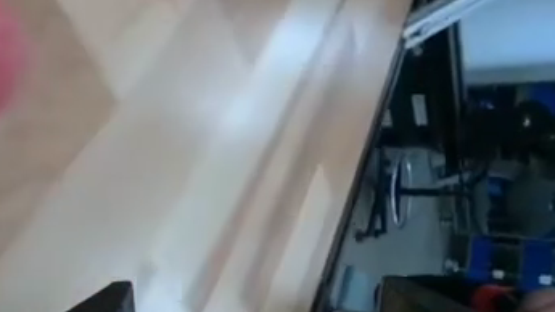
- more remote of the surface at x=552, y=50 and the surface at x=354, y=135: the surface at x=552, y=50
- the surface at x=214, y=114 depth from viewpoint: 20.9 centimetres
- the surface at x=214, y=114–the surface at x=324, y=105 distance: 12.5 centimetres
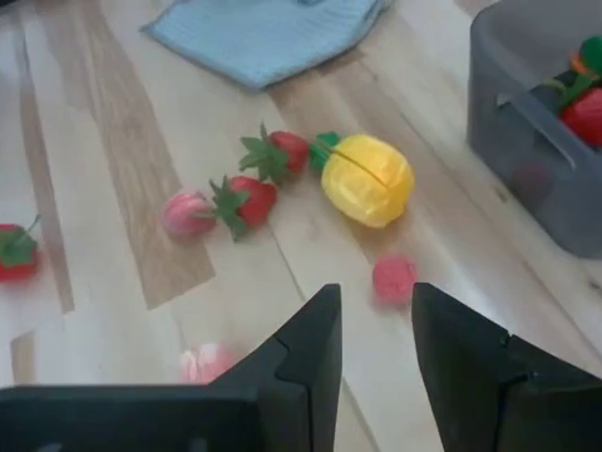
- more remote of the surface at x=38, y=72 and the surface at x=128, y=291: the surface at x=38, y=72
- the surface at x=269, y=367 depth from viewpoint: 6.4 centimetres
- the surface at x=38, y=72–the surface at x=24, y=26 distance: 7.9 centimetres
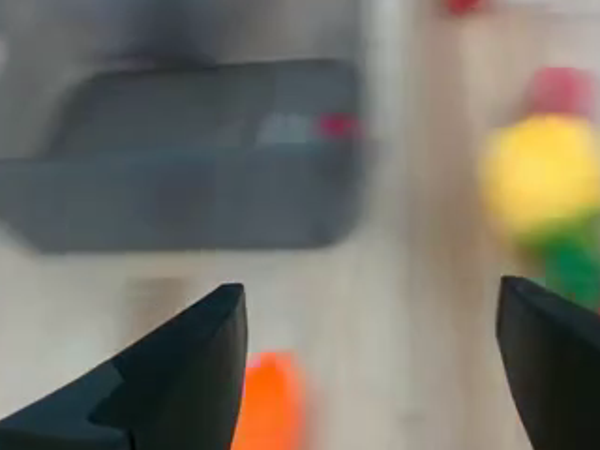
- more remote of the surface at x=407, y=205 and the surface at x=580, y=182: the surface at x=407, y=205
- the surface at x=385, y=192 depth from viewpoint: 29.1 centimetres
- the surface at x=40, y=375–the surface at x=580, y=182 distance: 23.7 centimetres
